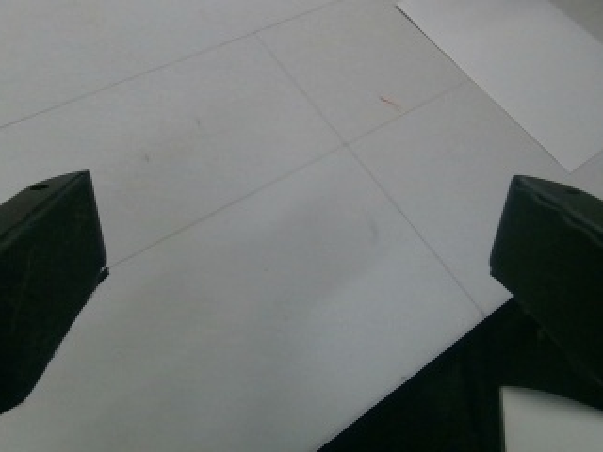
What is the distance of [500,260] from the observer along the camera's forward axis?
92 mm

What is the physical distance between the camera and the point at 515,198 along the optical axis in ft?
0.28

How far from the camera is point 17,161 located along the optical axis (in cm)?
18.2

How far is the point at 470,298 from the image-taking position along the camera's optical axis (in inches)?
7.74

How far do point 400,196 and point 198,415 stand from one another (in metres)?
0.14

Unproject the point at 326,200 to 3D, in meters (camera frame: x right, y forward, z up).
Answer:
(0.012, 0.204, 0.013)

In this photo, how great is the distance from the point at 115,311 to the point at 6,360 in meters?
0.11

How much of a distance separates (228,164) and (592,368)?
0.540 feet

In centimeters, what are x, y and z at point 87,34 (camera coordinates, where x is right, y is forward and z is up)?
(-12.0, 22.0, 10.8)

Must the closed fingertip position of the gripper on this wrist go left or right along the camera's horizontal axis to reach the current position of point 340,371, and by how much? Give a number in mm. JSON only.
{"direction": "right", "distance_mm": 20}

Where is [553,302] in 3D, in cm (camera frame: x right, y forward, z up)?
(4.7, 8.0, -1.4)

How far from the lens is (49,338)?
0.07 meters

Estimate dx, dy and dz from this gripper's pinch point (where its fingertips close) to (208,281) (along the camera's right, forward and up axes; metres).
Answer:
(-0.037, 0.069, -0.029)

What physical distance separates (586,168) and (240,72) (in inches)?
8.01

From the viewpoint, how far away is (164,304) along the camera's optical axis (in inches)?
6.65

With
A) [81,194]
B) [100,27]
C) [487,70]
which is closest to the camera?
[81,194]

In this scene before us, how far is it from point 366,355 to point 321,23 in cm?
19.8

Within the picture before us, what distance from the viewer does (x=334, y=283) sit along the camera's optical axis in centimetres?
18.7

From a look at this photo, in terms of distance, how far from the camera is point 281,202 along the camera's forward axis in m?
0.20

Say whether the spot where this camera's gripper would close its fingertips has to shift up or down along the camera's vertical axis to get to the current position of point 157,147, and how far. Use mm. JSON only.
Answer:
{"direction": "up", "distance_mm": 34}

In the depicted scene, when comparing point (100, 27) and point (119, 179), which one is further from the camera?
point (100, 27)

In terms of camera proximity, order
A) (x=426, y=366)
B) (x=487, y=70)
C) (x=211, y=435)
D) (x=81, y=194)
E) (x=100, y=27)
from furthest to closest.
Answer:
(x=487, y=70), (x=100, y=27), (x=426, y=366), (x=211, y=435), (x=81, y=194)

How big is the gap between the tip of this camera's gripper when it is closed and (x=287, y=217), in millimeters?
89

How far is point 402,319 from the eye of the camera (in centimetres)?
18.6

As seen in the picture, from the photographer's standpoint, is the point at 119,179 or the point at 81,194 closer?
the point at 81,194

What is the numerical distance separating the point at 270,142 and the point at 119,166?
76 millimetres

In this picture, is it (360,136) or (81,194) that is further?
(360,136)
